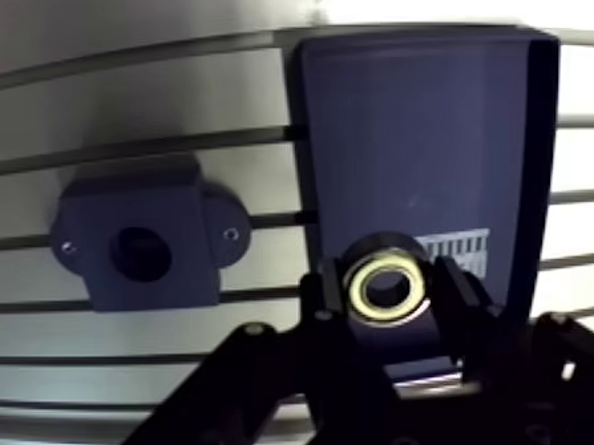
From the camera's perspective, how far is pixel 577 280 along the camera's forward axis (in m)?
0.32

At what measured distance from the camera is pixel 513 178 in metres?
0.27

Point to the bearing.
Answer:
(388, 290)

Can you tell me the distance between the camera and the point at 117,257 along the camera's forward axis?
26.4cm

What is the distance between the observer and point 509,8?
230 millimetres

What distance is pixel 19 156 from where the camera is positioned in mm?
256

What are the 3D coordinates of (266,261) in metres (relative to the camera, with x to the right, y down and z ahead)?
(-0.018, 0.022, 0.296)

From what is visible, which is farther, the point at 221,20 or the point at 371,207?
the point at 371,207

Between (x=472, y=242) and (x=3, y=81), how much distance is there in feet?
0.94

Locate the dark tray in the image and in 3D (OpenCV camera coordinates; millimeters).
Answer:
(428,132), at (68, -47, 255)

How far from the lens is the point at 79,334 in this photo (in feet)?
1.04

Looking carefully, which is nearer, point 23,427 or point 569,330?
point 569,330

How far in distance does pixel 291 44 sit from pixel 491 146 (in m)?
0.12

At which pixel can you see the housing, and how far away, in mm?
[142, 231], 263 mm

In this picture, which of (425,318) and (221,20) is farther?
(425,318)

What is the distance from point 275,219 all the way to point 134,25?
0.13 meters

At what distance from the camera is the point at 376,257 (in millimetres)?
172

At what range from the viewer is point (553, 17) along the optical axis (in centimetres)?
23.2

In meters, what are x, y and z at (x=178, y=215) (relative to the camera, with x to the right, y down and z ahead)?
(-0.059, -0.003, 0.251)

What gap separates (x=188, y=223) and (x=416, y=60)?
0.14 m
